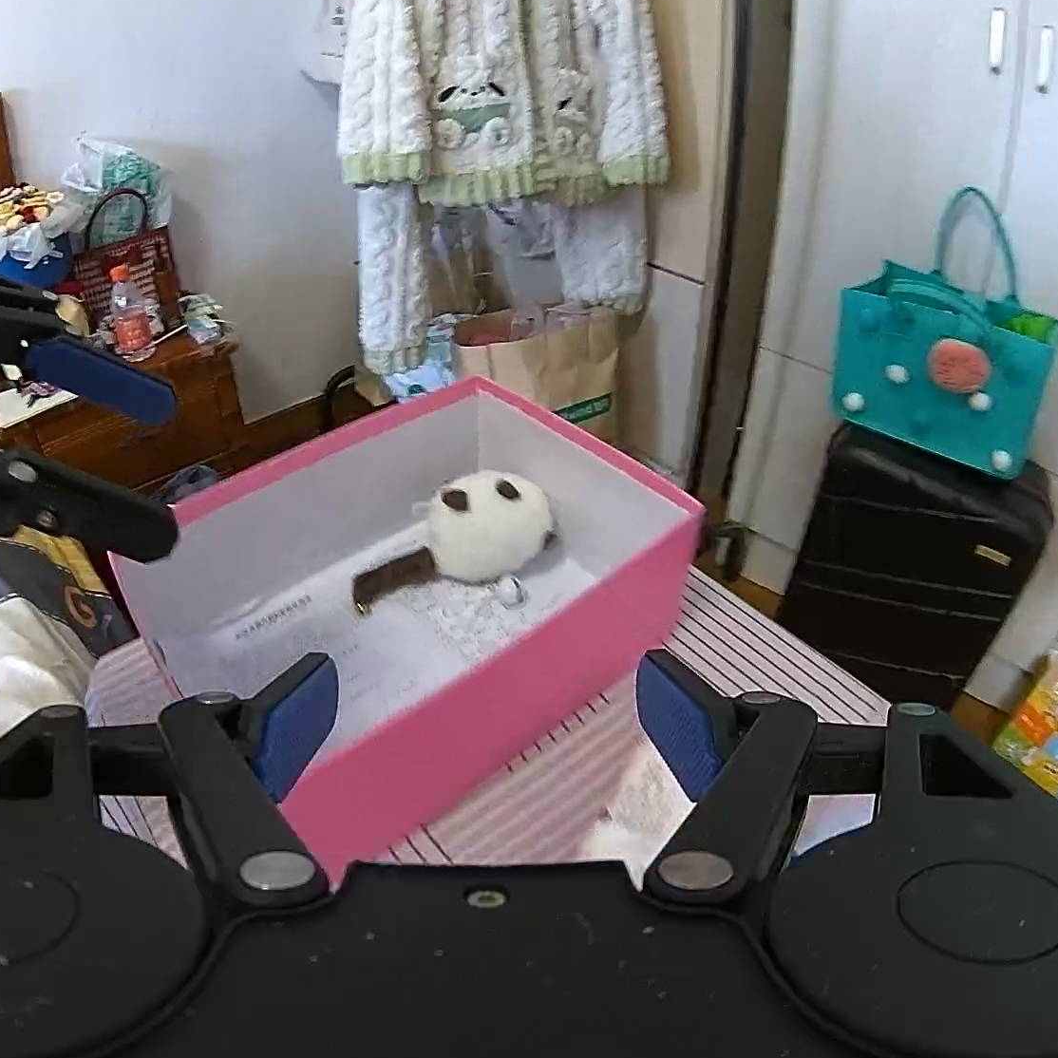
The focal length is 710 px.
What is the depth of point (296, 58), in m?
1.292
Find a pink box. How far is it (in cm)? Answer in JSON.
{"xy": [270, 550], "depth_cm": 46.1}
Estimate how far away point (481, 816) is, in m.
0.359
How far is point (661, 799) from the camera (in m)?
0.325
